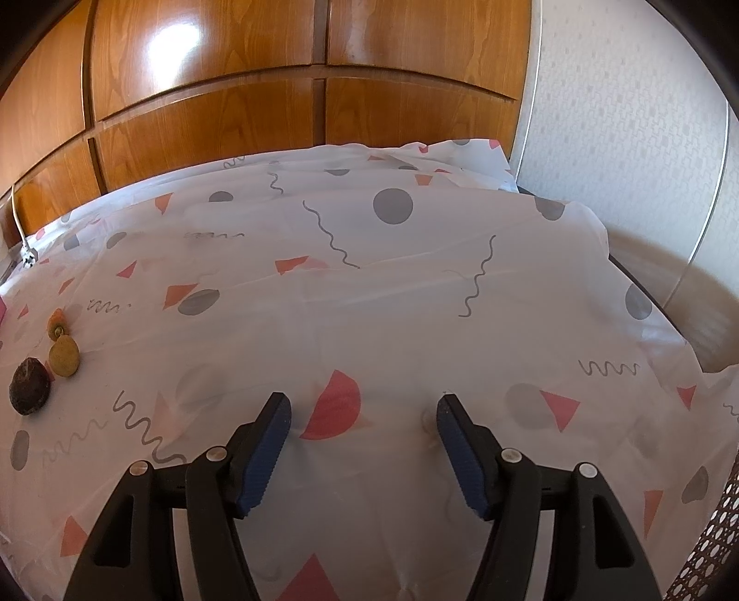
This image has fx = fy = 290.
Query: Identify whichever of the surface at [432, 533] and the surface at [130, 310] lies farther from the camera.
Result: the surface at [130, 310]
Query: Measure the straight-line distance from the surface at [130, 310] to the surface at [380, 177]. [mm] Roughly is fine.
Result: 273 millimeters
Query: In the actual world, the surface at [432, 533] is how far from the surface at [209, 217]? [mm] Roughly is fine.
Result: 304 millimeters
